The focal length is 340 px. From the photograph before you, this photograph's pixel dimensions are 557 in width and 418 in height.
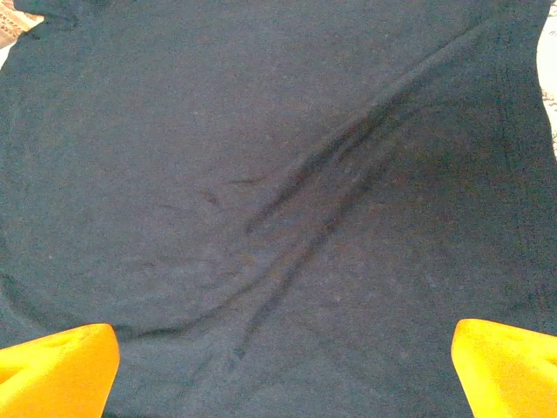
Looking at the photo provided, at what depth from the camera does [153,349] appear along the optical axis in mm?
264

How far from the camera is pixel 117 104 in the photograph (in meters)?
0.371

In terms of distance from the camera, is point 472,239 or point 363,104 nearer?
point 472,239

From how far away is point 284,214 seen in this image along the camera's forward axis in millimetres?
252

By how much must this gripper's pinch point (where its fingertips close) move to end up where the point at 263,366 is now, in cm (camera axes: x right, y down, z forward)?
(-1.3, 7.0, 13.3)

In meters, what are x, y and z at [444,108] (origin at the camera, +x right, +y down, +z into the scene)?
(0.110, -0.067, 0.227)

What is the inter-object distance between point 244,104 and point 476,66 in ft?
0.585

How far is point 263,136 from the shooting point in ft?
0.919

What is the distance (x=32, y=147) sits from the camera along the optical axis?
0.416m

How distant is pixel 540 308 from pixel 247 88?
26.2 centimetres

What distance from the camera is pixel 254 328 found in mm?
236

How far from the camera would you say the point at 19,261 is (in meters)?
0.363

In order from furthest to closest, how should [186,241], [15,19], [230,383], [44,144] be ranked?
1. [15,19]
2. [44,144]
3. [186,241]
4. [230,383]

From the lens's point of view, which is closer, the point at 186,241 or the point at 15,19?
the point at 186,241

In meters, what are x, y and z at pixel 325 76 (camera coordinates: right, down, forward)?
(0.035, -0.107, 0.273)

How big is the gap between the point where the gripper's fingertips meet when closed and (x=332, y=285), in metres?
0.135

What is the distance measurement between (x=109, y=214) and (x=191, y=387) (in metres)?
0.181

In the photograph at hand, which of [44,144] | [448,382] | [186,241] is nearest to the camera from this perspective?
[448,382]

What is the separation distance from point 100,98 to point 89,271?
200 millimetres

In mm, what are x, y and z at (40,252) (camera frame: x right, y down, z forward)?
(-252, 46, 352)

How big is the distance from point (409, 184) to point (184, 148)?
0.650 ft

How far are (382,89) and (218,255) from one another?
176 mm

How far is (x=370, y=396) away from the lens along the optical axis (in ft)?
0.645

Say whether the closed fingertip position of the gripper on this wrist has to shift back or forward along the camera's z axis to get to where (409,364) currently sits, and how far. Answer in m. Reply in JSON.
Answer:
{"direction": "forward", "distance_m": 0.100}

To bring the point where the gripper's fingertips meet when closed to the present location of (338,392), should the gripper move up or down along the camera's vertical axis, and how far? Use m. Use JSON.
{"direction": "down", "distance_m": 0.075}

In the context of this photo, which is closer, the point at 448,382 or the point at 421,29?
the point at 448,382

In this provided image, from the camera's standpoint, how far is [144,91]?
35.9 cm
